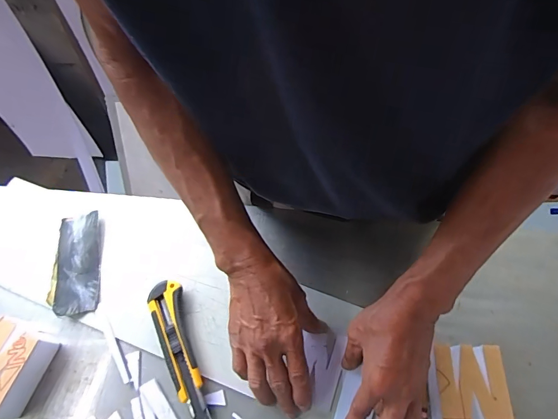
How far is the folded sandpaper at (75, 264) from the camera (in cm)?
48.2
